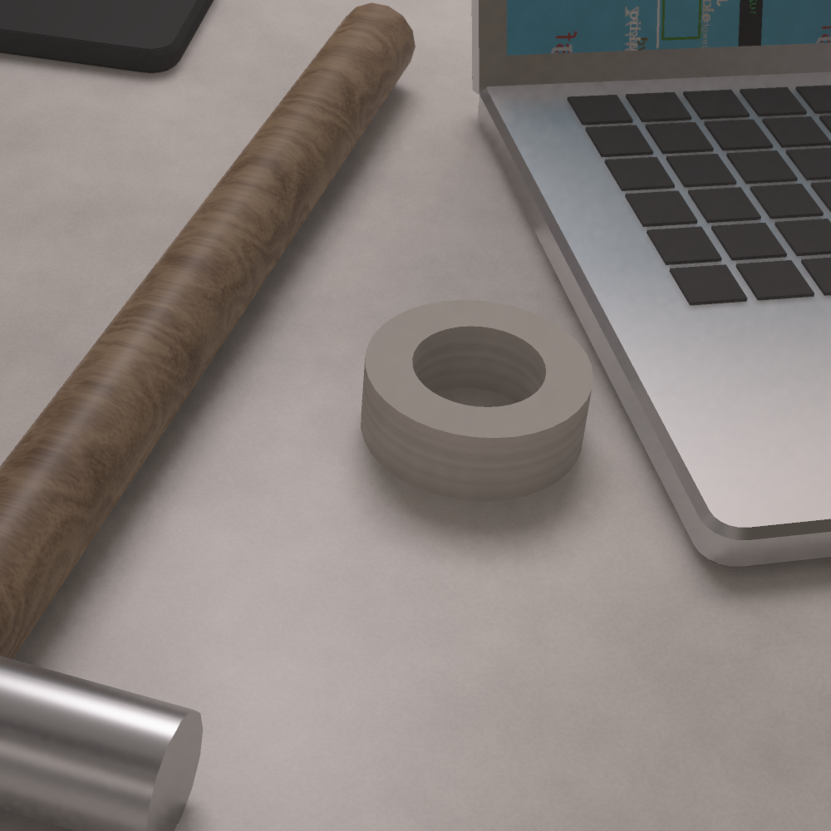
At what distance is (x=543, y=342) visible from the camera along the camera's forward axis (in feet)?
1.40

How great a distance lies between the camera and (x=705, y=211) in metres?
0.49

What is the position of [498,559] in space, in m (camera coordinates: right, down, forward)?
(0.019, 0.032, 0.393)

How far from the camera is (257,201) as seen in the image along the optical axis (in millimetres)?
457

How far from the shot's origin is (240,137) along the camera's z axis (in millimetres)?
531

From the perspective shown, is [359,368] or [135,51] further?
[135,51]

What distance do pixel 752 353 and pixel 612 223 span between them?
65mm

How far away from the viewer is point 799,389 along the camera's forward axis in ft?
1.41

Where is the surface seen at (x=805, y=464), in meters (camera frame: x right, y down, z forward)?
(0.091, 0.011, 0.408)

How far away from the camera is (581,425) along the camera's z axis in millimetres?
413

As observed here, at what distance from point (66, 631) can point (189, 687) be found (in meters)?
0.03

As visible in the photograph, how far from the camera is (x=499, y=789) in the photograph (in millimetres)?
341

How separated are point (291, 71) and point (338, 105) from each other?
6.9 centimetres

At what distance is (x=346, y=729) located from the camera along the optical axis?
350 mm

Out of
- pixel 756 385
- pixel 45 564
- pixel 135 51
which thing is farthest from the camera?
pixel 135 51

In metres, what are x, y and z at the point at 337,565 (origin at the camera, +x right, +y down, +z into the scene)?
(-0.017, 0.033, 0.387)

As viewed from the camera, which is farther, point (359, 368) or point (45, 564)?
point (359, 368)

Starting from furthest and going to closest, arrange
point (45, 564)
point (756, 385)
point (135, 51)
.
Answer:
point (135, 51), point (756, 385), point (45, 564)

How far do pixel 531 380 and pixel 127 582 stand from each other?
11.3cm

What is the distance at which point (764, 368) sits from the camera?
0.44 metres

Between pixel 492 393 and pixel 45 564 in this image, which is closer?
pixel 45 564

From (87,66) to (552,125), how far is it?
15.1 centimetres
